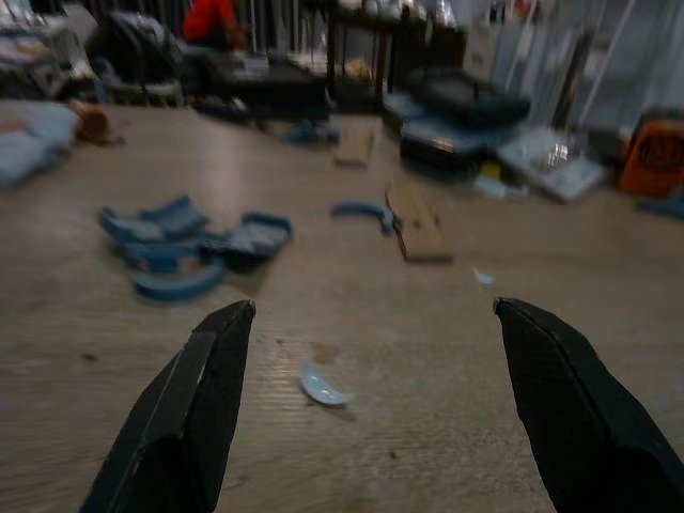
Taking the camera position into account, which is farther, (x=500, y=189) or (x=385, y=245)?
(x=500, y=189)

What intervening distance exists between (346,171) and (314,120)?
11.4cm

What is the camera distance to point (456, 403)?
235mm

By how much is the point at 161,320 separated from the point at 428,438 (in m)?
0.18

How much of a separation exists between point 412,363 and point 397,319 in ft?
0.13

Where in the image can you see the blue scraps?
(181, 251)

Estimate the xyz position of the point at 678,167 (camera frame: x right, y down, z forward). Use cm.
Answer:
(36.8, -9.0, 47.2)

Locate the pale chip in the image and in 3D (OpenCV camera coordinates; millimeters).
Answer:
(320, 384), at (-11, 74, 241)

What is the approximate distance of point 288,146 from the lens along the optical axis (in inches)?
22.75

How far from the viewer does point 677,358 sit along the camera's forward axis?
27.6cm

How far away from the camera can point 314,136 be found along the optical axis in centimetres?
60.4

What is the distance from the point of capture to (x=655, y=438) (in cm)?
6.6

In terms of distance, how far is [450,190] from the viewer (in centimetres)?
49.1

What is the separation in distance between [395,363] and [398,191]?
0.806 ft

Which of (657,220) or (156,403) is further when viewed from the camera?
(657,220)

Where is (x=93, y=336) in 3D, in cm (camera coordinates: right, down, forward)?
(-14.9, 5.2, 26.2)

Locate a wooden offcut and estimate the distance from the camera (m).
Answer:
[416, 222], 0.402 m

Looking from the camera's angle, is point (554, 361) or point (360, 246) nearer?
point (554, 361)

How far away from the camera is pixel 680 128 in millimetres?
459

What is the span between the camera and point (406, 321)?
0.29 metres
